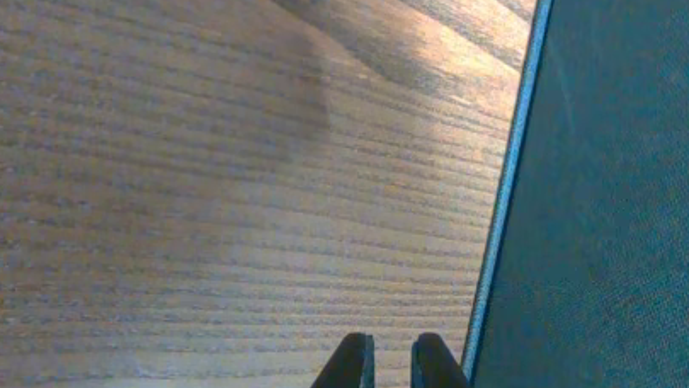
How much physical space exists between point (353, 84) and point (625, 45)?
75 millimetres

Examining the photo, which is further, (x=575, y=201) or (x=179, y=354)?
(x=575, y=201)

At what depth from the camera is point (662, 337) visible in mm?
127

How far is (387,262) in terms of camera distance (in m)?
0.151

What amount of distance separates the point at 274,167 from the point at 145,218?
0.030 m

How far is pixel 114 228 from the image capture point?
0.113 metres

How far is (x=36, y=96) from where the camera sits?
10.1cm

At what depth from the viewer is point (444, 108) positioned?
0.498 ft

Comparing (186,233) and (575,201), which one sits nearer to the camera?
(186,233)

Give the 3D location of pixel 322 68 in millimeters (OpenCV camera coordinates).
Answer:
(-5, -29, 130)

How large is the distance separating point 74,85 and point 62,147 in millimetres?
11

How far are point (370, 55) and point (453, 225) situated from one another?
57 mm

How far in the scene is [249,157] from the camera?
0.125 meters

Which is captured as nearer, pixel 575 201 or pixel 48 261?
pixel 48 261

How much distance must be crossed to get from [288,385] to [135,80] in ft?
0.266

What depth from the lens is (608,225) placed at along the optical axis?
5.53 inches

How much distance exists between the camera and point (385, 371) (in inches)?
6.22

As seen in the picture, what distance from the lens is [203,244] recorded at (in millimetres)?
123

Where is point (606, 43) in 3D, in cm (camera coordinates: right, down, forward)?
(7.3, -4.2, 14.5)

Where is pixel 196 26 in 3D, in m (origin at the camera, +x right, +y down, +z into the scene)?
(-0.030, -0.034, 0.113)

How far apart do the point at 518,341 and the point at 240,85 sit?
0.351ft
